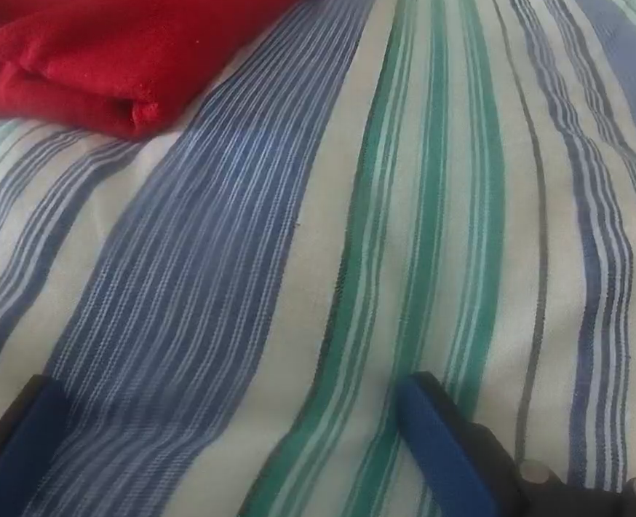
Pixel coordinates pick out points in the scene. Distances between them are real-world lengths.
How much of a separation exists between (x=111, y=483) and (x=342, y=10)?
0.231 metres

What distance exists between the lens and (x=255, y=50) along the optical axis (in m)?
0.183

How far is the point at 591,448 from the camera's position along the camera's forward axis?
0.253 ft

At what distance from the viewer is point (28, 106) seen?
16.2 cm

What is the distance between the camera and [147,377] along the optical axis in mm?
89

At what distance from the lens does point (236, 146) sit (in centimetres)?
13.5

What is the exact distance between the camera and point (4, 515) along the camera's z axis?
0.055m

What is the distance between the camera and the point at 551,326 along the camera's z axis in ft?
0.307

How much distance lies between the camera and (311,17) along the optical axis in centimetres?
20.7

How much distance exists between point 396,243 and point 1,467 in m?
0.098

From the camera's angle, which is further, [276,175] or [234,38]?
[234,38]

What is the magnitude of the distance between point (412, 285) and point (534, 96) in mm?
111

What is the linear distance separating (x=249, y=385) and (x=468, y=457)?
0.046 m

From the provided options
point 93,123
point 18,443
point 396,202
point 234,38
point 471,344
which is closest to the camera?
point 18,443

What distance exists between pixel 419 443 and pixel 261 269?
0.053m

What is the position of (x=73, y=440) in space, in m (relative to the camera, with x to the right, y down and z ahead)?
(-0.051, 0.040, 0.080)

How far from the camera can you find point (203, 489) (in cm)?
7.4

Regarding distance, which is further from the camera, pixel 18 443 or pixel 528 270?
pixel 528 270

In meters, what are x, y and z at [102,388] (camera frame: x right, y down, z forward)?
(-0.046, 0.029, 0.087)

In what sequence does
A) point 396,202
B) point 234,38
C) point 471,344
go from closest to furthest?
point 471,344 → point 396,202 → point 234,38

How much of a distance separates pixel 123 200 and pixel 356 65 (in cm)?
10.7

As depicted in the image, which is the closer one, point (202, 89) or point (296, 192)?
point (296, 192)

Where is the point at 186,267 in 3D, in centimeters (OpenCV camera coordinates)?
(-3.2, 0.2, 10.4)
